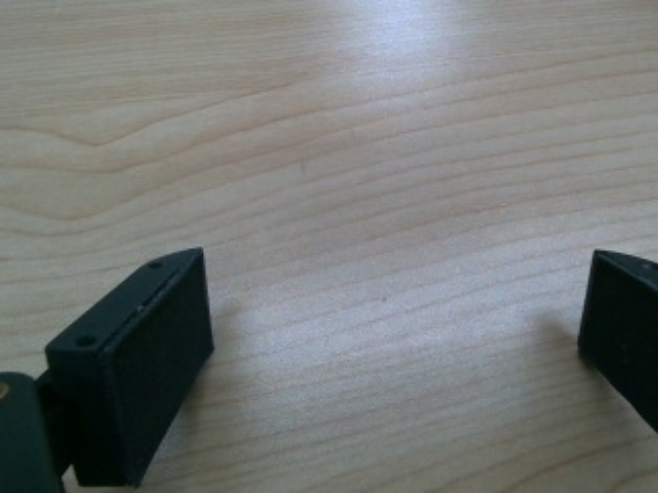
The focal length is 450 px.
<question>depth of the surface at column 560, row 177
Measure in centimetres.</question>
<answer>12.2 centimetres.</answer>
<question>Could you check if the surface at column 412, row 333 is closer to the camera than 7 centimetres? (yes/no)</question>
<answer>No.</answer>
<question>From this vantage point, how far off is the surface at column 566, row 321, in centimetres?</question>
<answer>10.3 centimetres.</answer>
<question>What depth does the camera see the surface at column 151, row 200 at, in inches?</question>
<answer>4.9 inches.</answer>
